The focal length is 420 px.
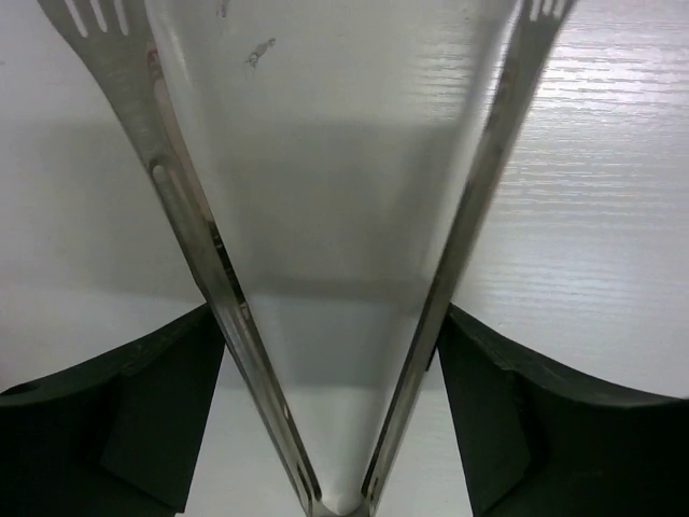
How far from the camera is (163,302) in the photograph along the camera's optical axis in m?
0.158

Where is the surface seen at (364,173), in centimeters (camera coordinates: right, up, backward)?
(0.5, 2.7, -13.2)

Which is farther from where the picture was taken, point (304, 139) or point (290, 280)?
point (290, 280)

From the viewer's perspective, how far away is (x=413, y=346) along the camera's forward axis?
0.159 metres

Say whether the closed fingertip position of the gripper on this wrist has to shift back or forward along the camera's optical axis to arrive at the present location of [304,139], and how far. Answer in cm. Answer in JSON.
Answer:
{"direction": "back", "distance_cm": 2.1}

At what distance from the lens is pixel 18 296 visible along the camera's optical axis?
0.527 ft

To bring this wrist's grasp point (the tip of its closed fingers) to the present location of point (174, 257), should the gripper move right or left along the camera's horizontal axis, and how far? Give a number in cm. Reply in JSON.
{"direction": "left", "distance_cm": 5.5}

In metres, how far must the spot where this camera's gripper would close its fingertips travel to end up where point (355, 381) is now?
0.037

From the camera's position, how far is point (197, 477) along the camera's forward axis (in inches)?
7.92

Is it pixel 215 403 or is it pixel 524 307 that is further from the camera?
pixel 215 403

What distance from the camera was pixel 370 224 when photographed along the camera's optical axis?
139 millimetres

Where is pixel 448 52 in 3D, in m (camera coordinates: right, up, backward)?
(0.027, 0.057, -0.115)

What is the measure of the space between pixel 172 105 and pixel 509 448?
0.126 m

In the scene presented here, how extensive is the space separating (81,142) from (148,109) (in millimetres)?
27

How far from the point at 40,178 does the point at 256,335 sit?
0.297 ft

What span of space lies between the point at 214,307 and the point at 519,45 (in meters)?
0.125

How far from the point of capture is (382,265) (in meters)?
0.145

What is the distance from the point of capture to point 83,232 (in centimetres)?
14.7

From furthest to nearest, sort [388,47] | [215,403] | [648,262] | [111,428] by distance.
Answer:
[215,403] → [648,262] → [388,47] → [111,428]

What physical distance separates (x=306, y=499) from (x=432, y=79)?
19.2 cm

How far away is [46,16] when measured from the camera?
117mm

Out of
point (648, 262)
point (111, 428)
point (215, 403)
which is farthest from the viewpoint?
point (215, 403)

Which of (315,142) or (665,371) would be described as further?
(665,371)

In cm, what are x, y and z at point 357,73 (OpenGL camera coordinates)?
(0.3, 5.3, -11.9)

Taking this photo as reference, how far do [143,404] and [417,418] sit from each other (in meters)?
0.117

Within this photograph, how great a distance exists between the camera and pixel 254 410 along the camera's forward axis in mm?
179

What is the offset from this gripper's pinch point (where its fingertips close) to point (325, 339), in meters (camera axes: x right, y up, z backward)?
(-0.002, -0.012, -0.011)
